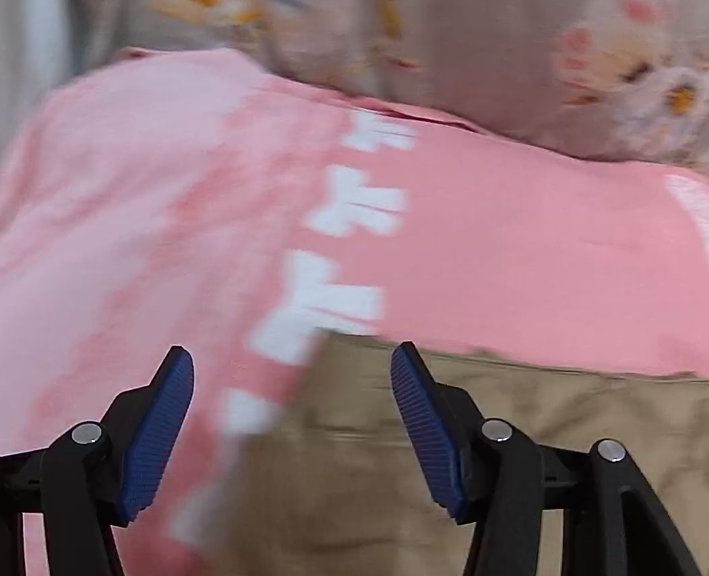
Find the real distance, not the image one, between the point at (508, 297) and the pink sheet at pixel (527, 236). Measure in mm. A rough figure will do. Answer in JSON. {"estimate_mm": 101}
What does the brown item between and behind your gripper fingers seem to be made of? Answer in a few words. Woven fabric
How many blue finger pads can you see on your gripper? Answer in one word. Two
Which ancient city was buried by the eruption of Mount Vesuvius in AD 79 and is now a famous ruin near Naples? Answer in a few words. Pompeii
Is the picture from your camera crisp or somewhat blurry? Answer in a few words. Somewhat blurry
